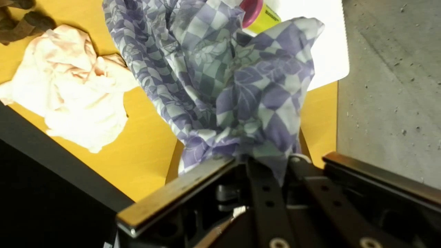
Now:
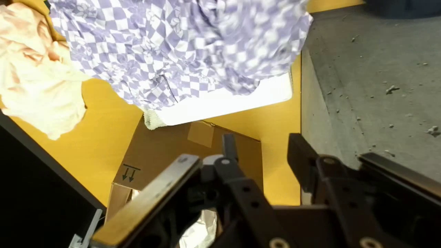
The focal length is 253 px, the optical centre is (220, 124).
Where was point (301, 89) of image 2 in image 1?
hidden
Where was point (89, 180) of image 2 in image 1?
[129, 186]
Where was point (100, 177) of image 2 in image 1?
[140, 181]
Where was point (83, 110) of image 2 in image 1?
[125, 119]
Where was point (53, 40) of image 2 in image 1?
[97, 55]
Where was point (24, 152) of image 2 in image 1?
[43, 172]
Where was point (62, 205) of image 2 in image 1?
[88, 217]
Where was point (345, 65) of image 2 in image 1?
[403, 35]
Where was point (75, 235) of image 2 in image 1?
[105, 242]
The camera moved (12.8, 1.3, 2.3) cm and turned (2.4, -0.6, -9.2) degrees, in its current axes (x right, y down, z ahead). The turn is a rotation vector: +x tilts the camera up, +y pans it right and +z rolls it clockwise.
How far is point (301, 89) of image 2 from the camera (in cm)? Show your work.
In image 1: hidden, so can't triangulate
Depth ≈ 60.7 cm
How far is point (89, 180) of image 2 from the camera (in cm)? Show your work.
In image 1: (129, 186)
Lens distortion: small
With the camera's turn undone = (129, 186) rotated by (-2.4, 0.6, 9.2) degrees = (121, 182)
Parallax in x = 121 − 89 = 32 px
Pixels from centre = 121 − 220 = -99 px
Depth = (focal length × move right − pixels from centre × move ahead) / parallax = (253 × 12.8 − (-99) × 2.3) / 32 = (3238.4 − (-227.7)) / 32 = 3466.1 / 32 = 108.3 cm
